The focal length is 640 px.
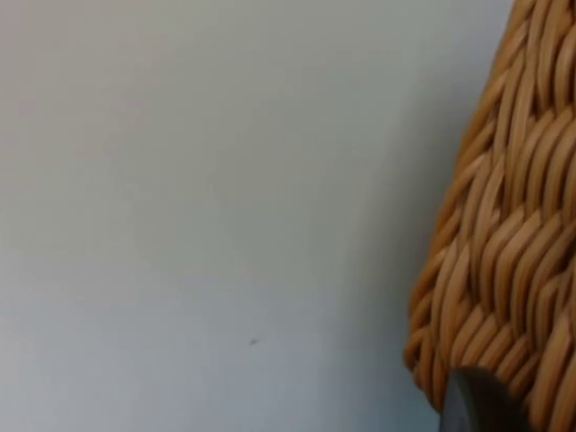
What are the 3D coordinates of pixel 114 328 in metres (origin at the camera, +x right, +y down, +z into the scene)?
(-0.051, 0.033, 0.188)

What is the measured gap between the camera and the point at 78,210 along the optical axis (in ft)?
0.585

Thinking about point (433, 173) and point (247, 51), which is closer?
point (247, 51)

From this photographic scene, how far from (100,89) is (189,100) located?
0.029 meters

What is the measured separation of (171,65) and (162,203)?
0.136 ft

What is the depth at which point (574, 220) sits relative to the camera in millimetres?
121

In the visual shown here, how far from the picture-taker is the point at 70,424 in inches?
7.19

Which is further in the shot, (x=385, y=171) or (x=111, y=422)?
(x=385, y=171)

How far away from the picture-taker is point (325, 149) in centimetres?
23.6

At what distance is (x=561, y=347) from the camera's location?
0.107 meters

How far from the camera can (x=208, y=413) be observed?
21.3 cm

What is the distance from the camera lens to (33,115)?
169 mm

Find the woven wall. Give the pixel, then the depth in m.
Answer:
(534,227), 0.129 m

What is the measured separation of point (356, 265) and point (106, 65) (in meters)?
0.120

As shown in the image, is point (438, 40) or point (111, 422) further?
point (438, 40)

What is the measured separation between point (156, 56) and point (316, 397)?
13.6 centimetres

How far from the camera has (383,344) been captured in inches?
10.24

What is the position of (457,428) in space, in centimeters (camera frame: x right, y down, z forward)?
(2.8, 3.5, 10.5)
